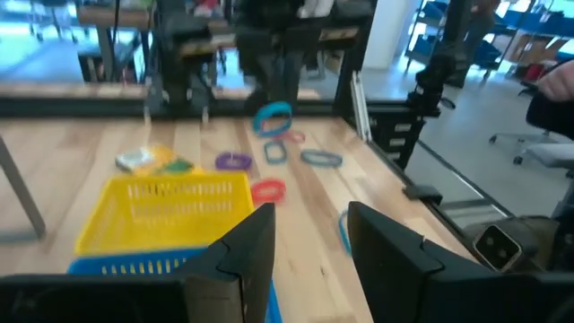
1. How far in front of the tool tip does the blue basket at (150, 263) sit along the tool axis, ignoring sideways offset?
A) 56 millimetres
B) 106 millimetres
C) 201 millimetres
B
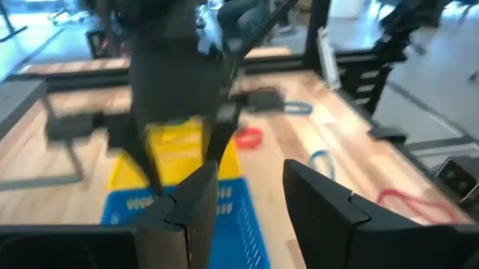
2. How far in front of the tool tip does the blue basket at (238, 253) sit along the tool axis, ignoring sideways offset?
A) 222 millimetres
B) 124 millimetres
B
